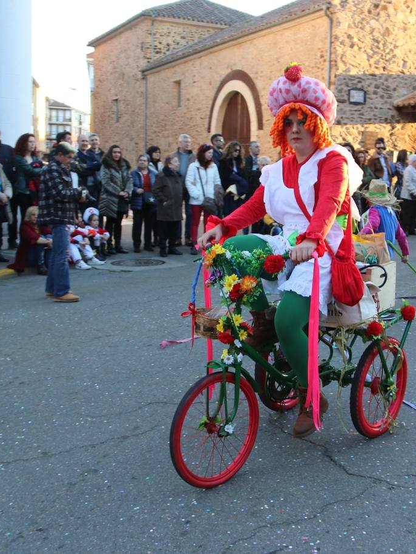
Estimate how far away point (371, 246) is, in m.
4.53
